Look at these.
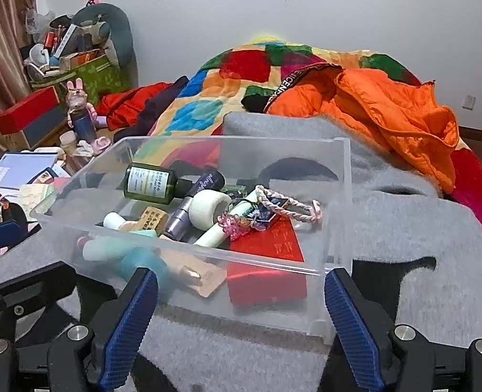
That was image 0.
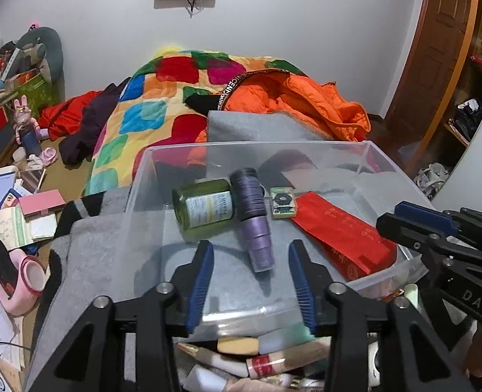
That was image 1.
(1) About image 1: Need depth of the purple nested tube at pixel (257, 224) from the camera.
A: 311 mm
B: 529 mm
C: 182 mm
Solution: C
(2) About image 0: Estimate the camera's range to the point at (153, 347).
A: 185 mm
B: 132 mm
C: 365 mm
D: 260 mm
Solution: A
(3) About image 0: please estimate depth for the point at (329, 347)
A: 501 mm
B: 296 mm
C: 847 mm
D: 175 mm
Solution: D
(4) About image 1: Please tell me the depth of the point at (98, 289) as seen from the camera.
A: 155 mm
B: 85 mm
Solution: A
